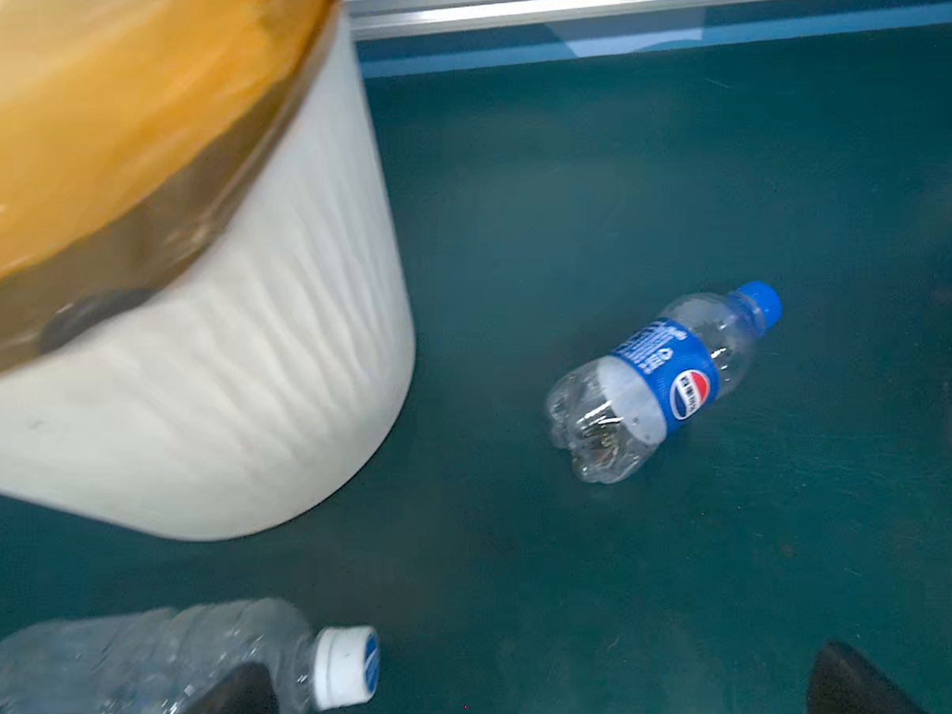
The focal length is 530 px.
Relative to the gripper, the blue-labelled bottle at x=669, y=379 is on the right.
The move that takes the tool tip to the white cap at x=342, y=668, in its own frame, is 0.083 m to the left, 0.127 m down and 0.087 m forward.
Measured along the approach axis, the fingertips are short of the blue-labelled bottle at x=669, y=379 by 0.181 m.
